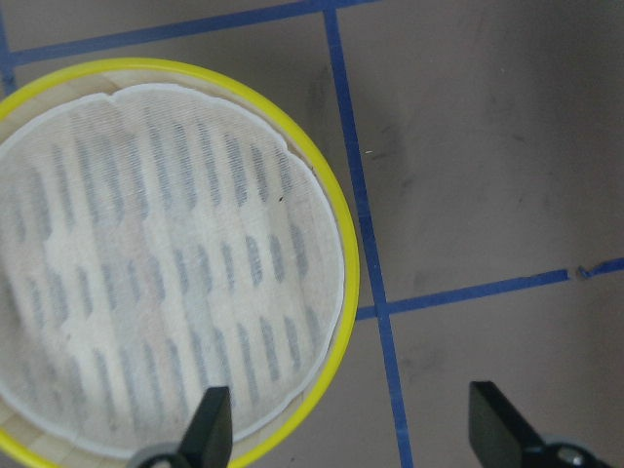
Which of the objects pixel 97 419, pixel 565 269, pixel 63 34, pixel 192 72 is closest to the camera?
pixel 192 72

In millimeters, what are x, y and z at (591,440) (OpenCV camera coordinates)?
(229, 176, 375)

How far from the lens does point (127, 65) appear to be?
225 mm

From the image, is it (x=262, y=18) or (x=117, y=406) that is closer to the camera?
(x=117, y=406)

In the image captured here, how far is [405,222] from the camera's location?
353 millimetres

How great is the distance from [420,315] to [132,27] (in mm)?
309

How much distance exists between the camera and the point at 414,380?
36.4 centimetres

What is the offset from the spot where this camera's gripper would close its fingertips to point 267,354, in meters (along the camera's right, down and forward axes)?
(-0.040, 0.013, 0.105)

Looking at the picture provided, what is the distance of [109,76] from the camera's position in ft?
0.751

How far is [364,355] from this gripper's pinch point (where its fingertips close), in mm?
206

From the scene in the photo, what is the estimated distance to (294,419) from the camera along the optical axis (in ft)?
0.774

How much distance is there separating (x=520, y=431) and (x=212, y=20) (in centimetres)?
32.7

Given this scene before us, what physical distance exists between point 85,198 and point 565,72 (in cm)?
35.2

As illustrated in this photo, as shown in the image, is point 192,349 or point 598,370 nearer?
point 192,349

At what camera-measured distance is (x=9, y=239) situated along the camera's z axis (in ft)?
0.818

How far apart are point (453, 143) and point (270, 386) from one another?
224 millimetres

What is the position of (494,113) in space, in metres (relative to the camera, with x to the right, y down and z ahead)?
(0.137, -0.091, 0.348)

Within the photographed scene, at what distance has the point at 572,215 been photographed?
35.8 centimetres

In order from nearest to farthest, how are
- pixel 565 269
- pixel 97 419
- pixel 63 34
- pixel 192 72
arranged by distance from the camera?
pixel 192 72
pixel 97 419
pixel 63 34
pixel 565 269

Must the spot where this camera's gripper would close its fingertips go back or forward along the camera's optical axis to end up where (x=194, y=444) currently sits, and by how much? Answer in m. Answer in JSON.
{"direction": "back", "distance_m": 0.051}

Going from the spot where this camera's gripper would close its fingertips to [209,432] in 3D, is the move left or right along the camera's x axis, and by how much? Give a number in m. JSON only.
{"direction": "left", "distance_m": 0.038}

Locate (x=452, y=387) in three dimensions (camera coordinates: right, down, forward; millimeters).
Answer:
(109, 127, 365)

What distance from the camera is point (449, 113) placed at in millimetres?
347

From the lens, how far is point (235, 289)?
262 millimetres

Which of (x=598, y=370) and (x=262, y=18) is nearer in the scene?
(x=262, y=18)

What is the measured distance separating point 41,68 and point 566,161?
406mm

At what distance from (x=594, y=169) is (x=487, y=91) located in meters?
0.107
